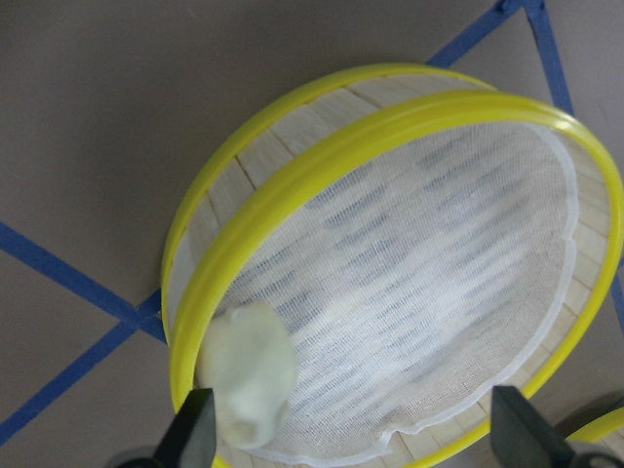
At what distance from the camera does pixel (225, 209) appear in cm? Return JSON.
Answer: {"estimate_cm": 16.3}
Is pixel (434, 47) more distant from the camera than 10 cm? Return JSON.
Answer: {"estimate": true}
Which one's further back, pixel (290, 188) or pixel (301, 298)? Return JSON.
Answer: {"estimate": "pixel (301, 298)"}
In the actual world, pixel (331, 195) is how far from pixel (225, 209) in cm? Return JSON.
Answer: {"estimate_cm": 4.7}
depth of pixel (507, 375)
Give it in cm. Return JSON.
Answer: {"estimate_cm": 27.3}
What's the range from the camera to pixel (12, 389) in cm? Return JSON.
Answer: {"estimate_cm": 21.4}
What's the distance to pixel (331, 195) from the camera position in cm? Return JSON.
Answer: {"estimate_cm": 18.8}
